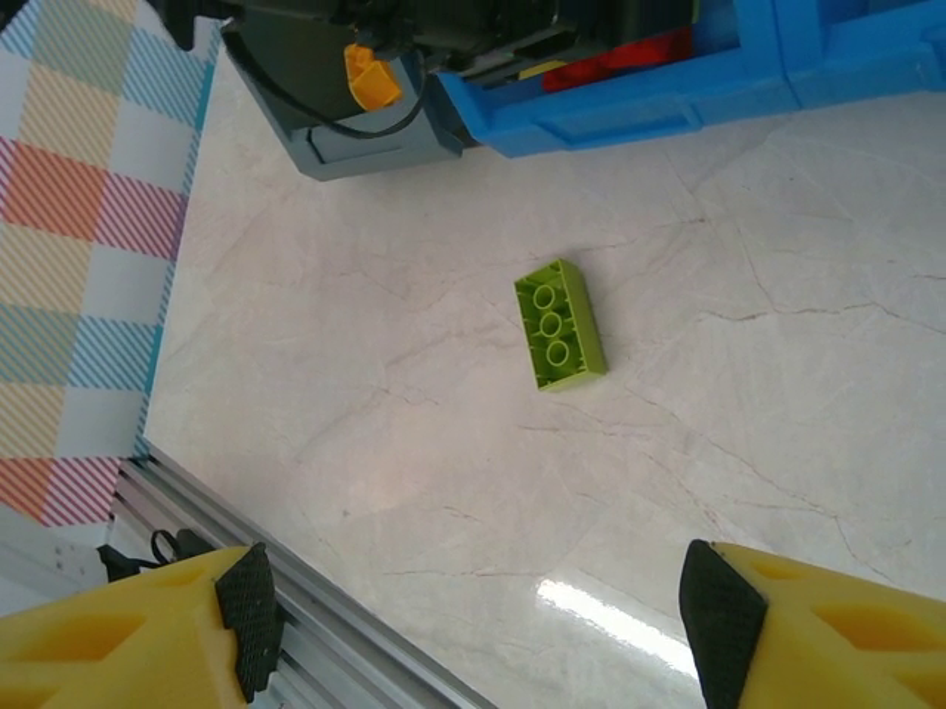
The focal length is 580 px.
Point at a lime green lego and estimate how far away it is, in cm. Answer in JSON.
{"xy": [563, 338], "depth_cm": 29.9}
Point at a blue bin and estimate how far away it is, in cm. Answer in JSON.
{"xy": [733, 80], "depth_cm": 22.3}
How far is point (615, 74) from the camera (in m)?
0.289
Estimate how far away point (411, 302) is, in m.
0.410
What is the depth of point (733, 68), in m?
0.221
